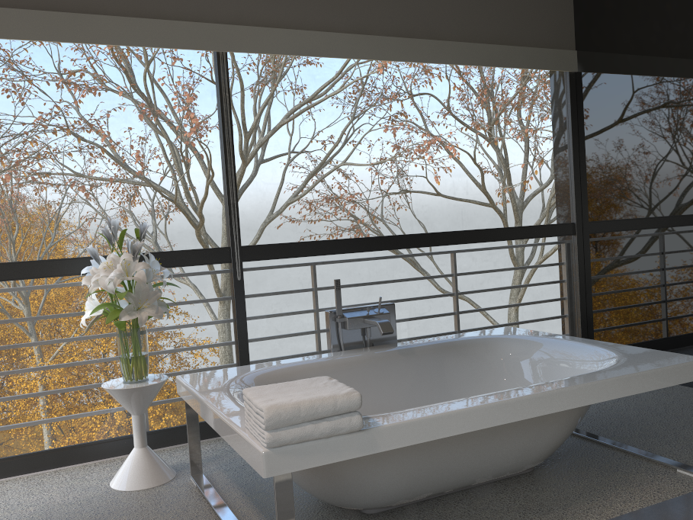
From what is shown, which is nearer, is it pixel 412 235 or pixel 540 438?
pixel 540 438

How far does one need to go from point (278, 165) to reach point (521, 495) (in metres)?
3.61

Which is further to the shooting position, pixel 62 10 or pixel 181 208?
pixel 181 208

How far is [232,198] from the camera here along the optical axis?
3877 mm

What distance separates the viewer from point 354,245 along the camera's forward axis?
13.9 feet

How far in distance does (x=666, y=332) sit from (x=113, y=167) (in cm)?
419

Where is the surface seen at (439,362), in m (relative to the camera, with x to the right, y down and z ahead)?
(0.49, 0.54, 3.56)

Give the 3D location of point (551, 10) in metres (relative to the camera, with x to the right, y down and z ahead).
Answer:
(1.47, -1.79, 4.82)

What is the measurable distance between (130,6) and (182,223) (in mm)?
2059

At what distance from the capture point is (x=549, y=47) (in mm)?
4816

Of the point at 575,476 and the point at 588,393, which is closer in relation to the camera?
the point at 588,393

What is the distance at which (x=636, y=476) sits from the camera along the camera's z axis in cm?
288

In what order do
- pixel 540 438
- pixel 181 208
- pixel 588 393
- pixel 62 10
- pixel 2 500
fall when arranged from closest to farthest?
pixel 588 393
pixel 540 438
pixel 2 500
pixel 62 10
pixel 181 208

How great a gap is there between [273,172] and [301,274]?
0.87m

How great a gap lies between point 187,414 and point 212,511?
54 cm

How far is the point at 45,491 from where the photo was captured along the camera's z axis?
10.5 feet

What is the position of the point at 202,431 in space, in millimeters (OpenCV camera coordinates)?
(-816, 975, 3842)

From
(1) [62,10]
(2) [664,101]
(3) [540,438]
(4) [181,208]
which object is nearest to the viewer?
(3) [540,438]

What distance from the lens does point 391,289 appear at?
5.86 m

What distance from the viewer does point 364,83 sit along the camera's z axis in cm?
1738

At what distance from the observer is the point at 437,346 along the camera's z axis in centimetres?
360

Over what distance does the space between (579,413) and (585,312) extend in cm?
230

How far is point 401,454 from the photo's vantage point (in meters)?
2.46
